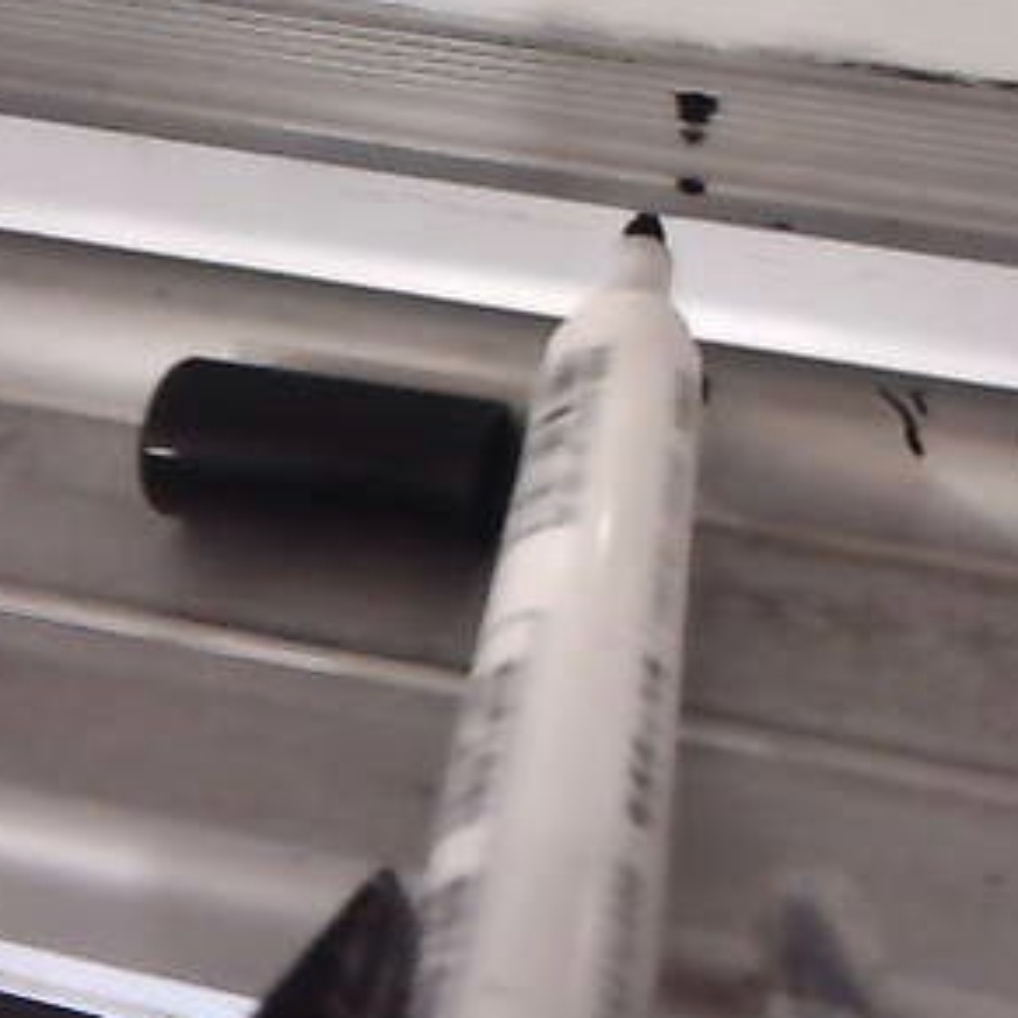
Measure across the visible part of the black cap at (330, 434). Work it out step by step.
Real size ≈ 1.4 cm
Edges: (317, 529), (338, 376)
Apparent size = √((338 - 317)² + (529 - 376)²) = 154 px
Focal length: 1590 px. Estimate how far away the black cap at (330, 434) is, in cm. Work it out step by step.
Depth = focal length · real size / apparent size = 1590 · 1.4 / 154 = 14.5 cm
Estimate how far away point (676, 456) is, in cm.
11.1
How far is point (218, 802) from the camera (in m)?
0.127
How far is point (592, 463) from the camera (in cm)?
10.7
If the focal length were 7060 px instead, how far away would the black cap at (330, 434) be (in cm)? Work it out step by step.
Depth = focal length · real size / apparent size = 7060 · 1.4 / 154 = 64.2 cm
